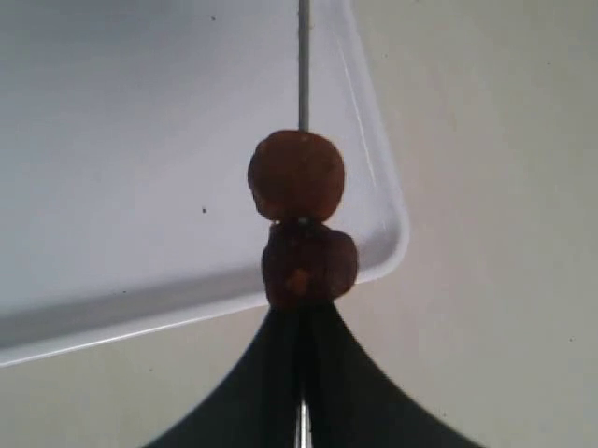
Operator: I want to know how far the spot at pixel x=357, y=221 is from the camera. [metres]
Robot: About 0.253 m
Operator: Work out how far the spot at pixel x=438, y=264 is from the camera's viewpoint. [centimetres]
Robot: About 26.8 cm
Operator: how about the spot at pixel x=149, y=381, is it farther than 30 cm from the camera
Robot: No
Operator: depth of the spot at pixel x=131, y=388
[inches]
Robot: About 7.9 in
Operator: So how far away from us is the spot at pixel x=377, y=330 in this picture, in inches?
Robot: About 9.7 in
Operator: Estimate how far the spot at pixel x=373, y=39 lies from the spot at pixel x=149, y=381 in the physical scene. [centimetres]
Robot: About 23.1 cm
